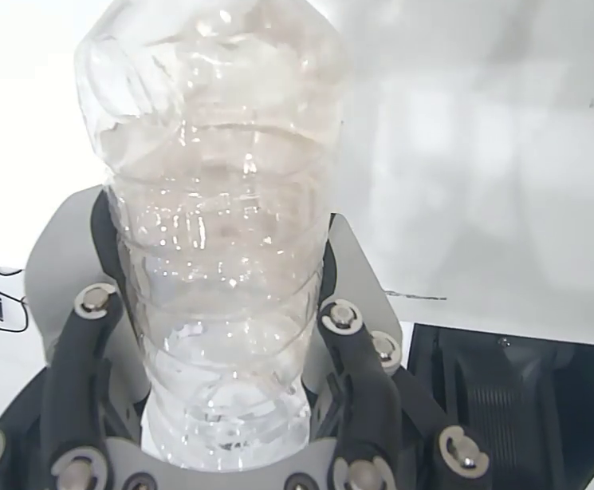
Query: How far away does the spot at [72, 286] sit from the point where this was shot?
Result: 3 inches.
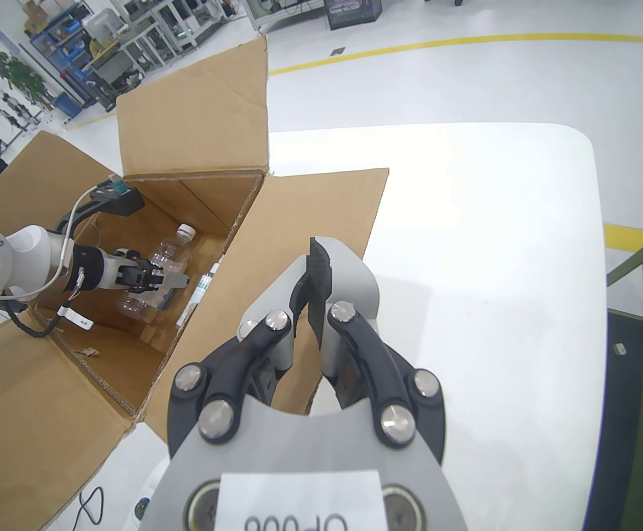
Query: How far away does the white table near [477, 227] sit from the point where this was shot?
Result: 12 inches.
